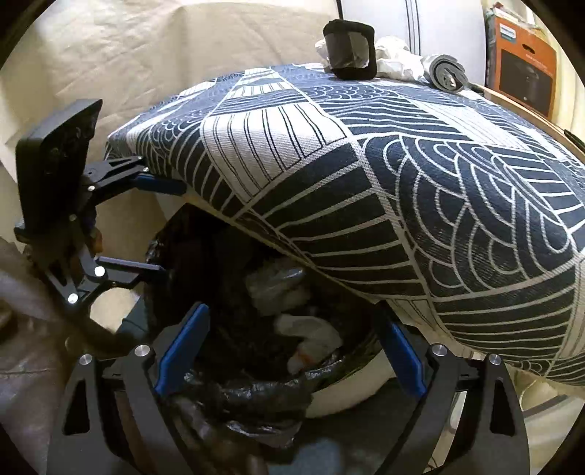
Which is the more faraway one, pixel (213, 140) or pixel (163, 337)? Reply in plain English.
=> That's pixel (213, 140).
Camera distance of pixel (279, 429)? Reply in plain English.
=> Estimated at 12.5 cm.
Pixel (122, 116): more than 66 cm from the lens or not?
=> No
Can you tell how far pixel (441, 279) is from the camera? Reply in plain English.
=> 7.4 cm from the camera.
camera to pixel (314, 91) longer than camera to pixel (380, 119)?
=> Yes
